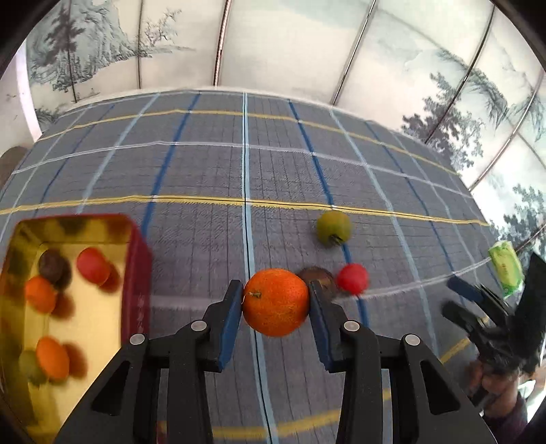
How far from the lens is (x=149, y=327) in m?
0.134

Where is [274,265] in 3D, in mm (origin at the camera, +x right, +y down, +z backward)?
(0, 31, -190)

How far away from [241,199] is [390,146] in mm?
411

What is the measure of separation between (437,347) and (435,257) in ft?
0.453

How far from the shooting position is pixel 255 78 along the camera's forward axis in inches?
25.64

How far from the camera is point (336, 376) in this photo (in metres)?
0.142

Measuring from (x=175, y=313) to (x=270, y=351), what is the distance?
3.23 inches

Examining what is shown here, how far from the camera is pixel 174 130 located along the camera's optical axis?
27.6 cm

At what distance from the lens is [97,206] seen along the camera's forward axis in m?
0.178

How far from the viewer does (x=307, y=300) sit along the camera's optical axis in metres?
0.106

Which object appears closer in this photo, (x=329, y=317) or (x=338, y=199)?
(x=329, y=317)

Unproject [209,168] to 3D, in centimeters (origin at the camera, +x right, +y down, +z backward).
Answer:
(-8.0, -7.8, -24.3)

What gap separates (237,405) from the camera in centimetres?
11.6

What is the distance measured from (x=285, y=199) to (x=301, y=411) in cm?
21.4

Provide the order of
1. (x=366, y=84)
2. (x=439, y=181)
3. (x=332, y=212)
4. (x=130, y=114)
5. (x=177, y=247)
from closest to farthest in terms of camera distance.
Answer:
(x=177, y=247) < (x=332, y=212) < (x=130, y=114) < (x=439, y=181) < (x=366, y=84)

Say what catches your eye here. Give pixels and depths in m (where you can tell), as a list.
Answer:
- tin (134, 273): 0.120 m
- orange (276, 302): 0.100 m
- smooth red fruit (353, 278): 0.172 m
- woven grey tablecloth (245, 170): 0.252 m
- dull green fruit (333, 227): 0.194 m
- dark brown fruit (315, 277)

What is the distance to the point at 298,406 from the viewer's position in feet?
0.403

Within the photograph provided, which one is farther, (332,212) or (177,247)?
(332,212)
